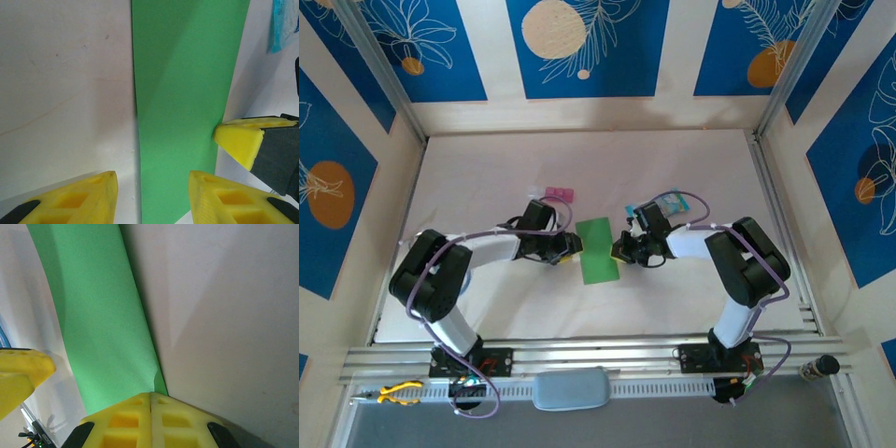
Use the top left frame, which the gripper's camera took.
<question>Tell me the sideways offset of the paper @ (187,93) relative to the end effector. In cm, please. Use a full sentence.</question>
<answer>Taken left-right from the claw, the paper @ (187,93) is located 2.4 centimetres right.</answer>
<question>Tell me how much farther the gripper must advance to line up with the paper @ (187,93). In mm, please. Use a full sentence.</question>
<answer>The approach depth from the fingertips to the paper @ (187,93) is about 53 millimetres.</answer>
